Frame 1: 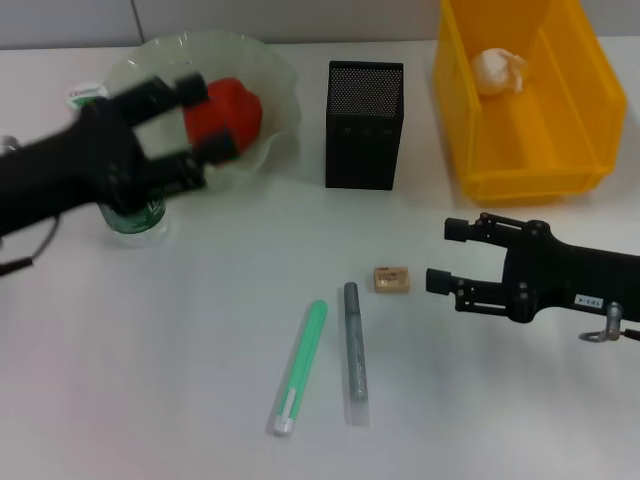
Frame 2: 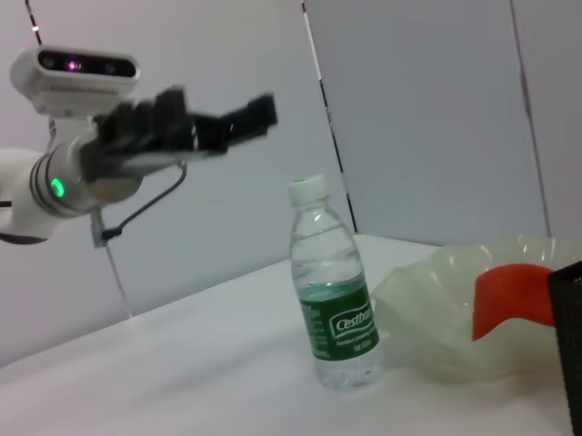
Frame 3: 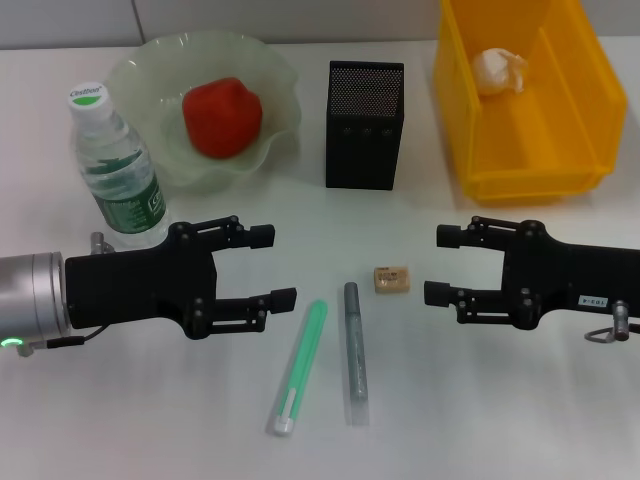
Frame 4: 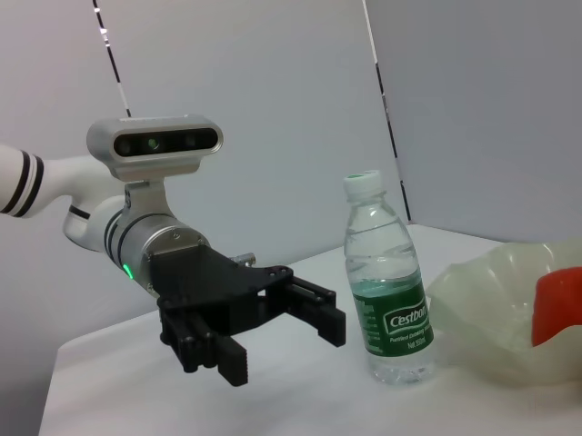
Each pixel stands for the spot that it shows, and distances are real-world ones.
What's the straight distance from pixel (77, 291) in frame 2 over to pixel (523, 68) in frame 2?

66.6 cm

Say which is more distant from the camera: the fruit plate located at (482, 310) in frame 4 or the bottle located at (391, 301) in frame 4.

the fruit plate

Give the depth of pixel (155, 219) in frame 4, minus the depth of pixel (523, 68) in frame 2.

-17.8 cm

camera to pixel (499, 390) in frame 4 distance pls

42.1 cm

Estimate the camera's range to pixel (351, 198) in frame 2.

96.6 cm

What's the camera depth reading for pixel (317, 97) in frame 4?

89.5 cm

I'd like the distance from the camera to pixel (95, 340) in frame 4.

76.7 cm

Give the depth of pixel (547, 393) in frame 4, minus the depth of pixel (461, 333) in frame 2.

-10.1 cm

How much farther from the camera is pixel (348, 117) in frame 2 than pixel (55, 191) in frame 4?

39.9 cm

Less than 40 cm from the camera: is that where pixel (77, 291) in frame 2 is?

no

